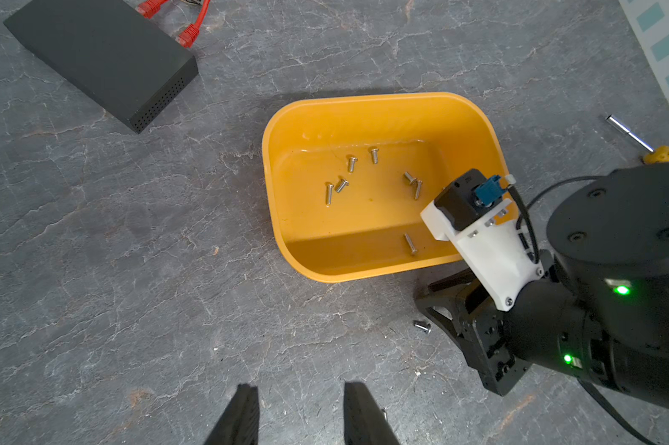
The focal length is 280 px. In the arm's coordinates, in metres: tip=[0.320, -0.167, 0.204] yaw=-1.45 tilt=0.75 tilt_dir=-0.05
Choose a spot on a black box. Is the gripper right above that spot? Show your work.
Black box: pixel (88, 35)
Where the gripper would land: (266, 351)
Gap right in the image ≈ -0.191 m
Gap up in the image ≈ 0.295 m
Image right, in the arm's axes = (cos(yaw), sin(yaw)) = (cos(-1.45), sin(-1.45)) = (0.121, -0.993)
Image up, in the arm's axes = (-sin(yaw), cos(yaw)) = (0.993, 0.121)
Move = gap right × image right + gap up × image up = -0.191 × (0.121, -0.993) + 0.295 × (0.993, 0.121) = (0.270, 0.225) m
Goal = tip + move = (0.320, -0.167) + (0.270, 0.225) = (0.590, 0.058) m
Distance to move = √(0.270² + 0.225²) = 0.351 m
Lined up (within 0.02 m)? 0.351 ≥ 0.02, so no
